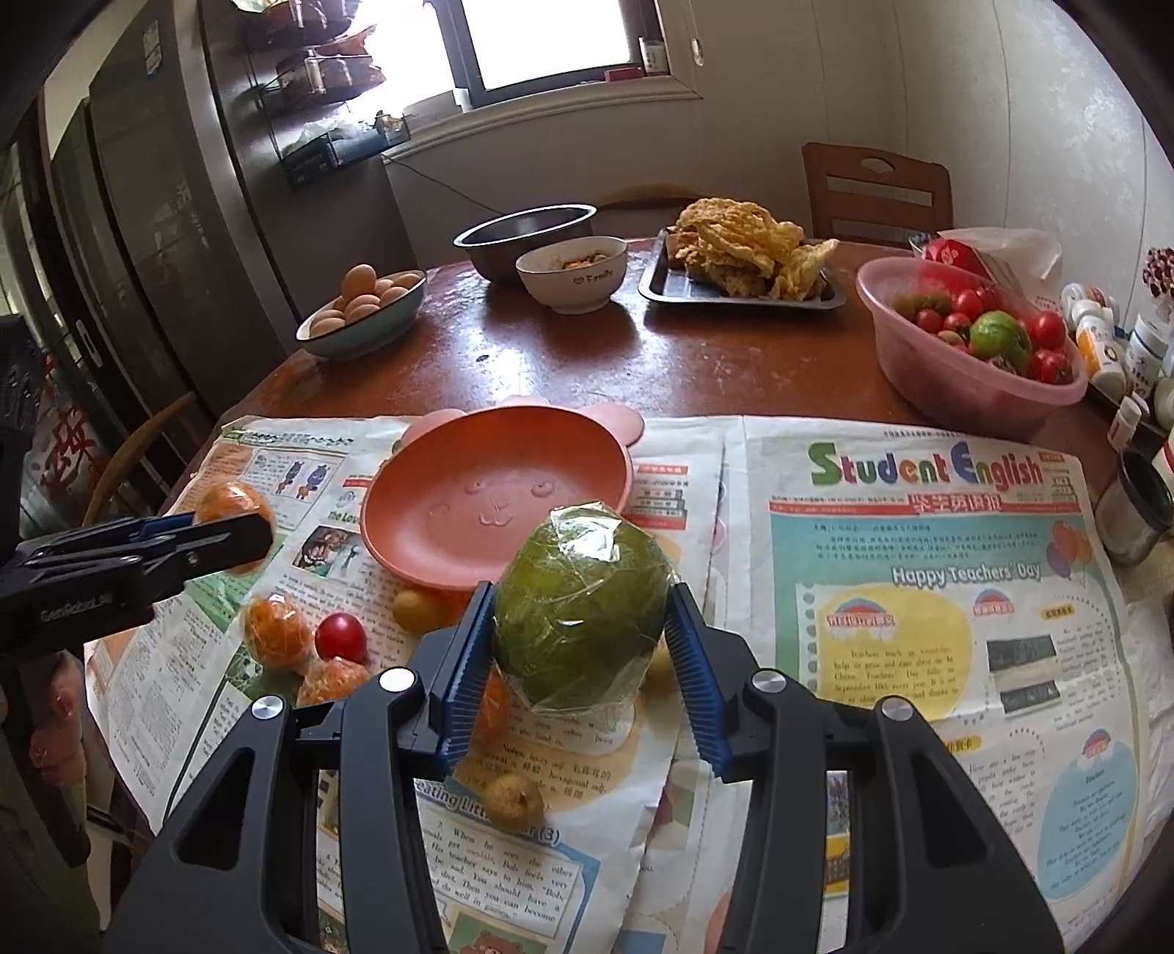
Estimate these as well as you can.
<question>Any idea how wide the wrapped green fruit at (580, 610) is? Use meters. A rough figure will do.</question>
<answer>0.04 meters</answer>
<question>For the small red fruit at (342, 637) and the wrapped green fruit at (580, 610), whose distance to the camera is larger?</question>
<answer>the small red fruit</answer>
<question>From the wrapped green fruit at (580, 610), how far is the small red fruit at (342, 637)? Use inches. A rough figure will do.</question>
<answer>6 inches</answer>
